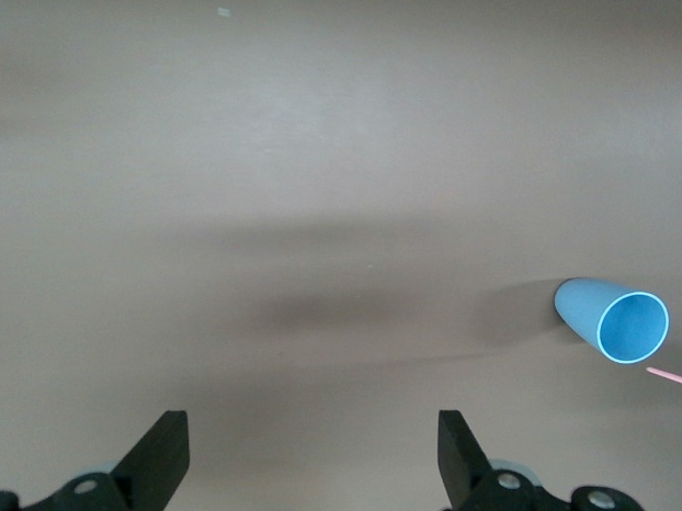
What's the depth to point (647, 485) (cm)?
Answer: 60.8 cm.
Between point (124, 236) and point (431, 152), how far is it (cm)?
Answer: 36.4 cm.
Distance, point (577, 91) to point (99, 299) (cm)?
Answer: 60.6 cm.
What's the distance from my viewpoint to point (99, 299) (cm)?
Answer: 49.8 cm.
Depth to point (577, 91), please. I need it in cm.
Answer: 48.4 cm.
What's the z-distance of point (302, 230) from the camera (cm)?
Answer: 49.7 cm.
